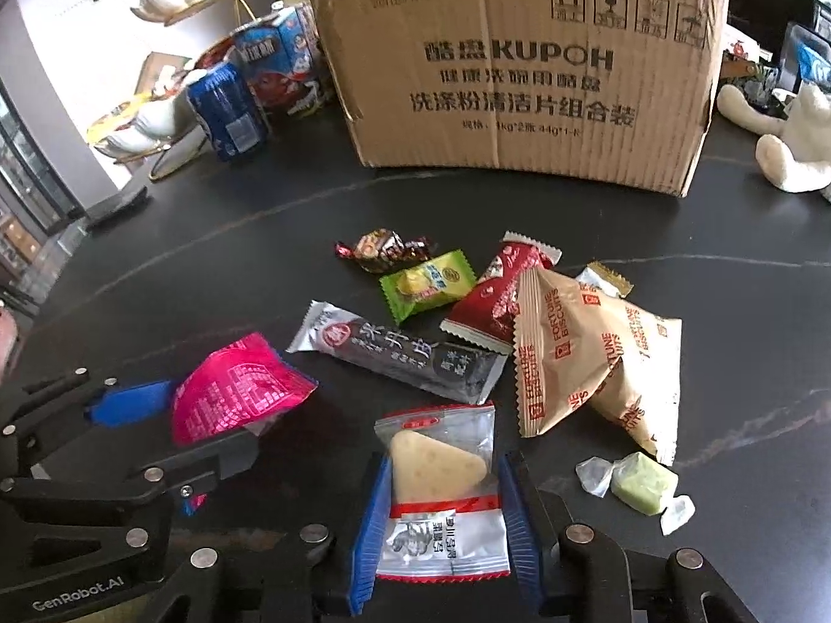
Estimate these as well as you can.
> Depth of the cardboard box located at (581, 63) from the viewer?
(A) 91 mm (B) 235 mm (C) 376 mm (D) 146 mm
(D)
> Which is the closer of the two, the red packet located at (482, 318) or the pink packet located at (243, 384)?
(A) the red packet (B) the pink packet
(B)
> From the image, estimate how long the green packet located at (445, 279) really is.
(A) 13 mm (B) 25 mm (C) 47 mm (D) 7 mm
(C)
